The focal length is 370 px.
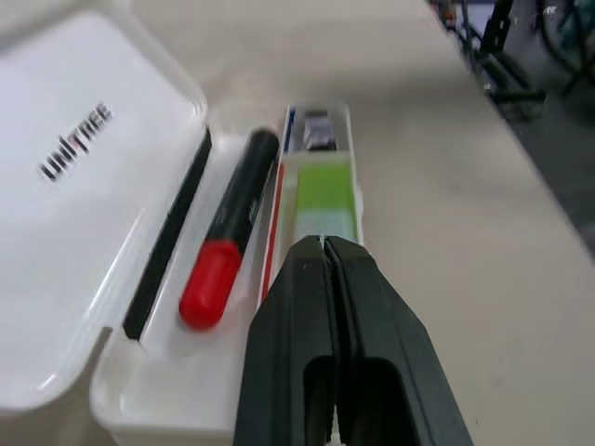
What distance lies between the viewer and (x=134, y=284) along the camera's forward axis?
5.70 inches

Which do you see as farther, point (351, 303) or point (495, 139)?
point (495, 139)

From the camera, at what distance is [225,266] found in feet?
0.478

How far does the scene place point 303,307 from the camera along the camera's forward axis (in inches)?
2.61

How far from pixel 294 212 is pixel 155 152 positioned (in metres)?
0.086

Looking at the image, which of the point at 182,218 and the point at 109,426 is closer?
the point at 109,426

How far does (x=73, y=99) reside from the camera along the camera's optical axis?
0.517 ft

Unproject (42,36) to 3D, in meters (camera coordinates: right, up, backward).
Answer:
(-0.110, 0.081, -0.157)

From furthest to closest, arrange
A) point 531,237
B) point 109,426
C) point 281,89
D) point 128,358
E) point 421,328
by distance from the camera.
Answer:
point 281,89 → point 531,237 → point 128,358 → point 109,426 → point 421,328

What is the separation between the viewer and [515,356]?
5.06 inches

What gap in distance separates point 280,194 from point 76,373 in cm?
10.3

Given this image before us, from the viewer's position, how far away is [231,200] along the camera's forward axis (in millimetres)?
170

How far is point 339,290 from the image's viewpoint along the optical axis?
0.072 m

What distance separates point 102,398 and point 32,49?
5.57 inches

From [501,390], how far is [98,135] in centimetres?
18.8

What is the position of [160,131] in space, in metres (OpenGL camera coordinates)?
(-0.074, 0.050, -0.198)

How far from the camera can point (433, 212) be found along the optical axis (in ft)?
0.600

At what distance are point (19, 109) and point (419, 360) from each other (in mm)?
160

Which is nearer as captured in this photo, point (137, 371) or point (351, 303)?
point (351, 303)

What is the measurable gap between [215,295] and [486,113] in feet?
0.711

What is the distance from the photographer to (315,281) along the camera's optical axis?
2.86 inches

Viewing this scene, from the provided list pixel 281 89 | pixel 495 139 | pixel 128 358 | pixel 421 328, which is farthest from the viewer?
pixel 281 89

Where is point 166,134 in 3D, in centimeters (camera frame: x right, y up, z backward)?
(-7.2, 5.0, -20.2)
